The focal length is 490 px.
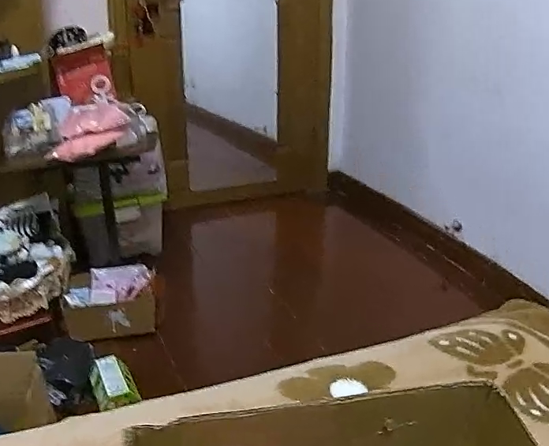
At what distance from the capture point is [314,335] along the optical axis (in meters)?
1.313

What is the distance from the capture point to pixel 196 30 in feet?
6.066

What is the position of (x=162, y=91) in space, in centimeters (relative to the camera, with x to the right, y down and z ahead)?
(-41.4, -52.6, 182.0)

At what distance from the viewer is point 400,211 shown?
6.299 ft

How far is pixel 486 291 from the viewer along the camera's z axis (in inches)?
59.91

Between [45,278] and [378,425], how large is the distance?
1.044 metres

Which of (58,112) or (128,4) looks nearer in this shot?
(58,112)

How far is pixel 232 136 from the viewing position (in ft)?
6.852

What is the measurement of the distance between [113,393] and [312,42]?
166.3 cm

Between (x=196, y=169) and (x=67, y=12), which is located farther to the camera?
(x=196, y=169)

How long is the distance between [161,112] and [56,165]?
0.829 m

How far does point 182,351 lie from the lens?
3.941 feet

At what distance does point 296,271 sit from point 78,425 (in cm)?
126.7

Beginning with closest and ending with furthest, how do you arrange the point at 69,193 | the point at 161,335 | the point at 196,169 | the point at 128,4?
the point at 161,335 → the point at 69,193 → the point at 128,4 → the point at 196,169

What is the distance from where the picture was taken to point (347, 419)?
11.14 inches

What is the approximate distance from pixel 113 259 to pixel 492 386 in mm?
1207

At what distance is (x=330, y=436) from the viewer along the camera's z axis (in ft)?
0.936

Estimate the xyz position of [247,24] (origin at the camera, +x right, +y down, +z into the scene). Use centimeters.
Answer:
(-9.1, -83.7, 191.3)

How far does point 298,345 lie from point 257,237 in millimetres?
671

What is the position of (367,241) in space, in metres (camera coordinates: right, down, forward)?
(0.360, 0.062, 1.883)

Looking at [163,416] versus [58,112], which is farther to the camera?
[58,112]

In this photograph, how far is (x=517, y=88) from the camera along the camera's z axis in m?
1.324

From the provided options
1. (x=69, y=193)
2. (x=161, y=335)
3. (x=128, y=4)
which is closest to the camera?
(x=161, y=335)
